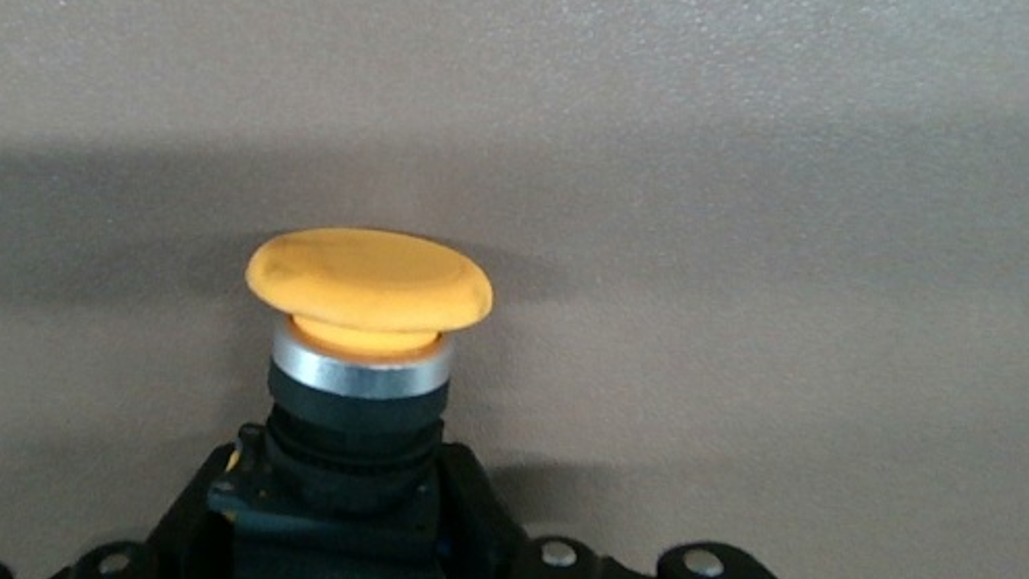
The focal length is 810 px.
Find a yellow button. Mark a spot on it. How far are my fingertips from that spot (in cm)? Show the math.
Where the fingertips would meet: pixel (343, 485), depth ≈ 16.4 cm
Yellow button: pixel (376, 293), depth ≈ 11.9 cm
Forward = object depth − fingertip depth = 11.9 − 16.4 = -4.5 cm
Right of the fingertips ≈ 0.8 cm
Down from the fingertips ≈ -4.5 cm
Straight-line distance = √(forward² + right² + down²) = √((-4.5)² + 0.8² + (-4.5)²) = 6.4 cm
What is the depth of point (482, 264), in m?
0.15
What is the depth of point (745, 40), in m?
0.14
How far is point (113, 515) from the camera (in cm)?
15.8
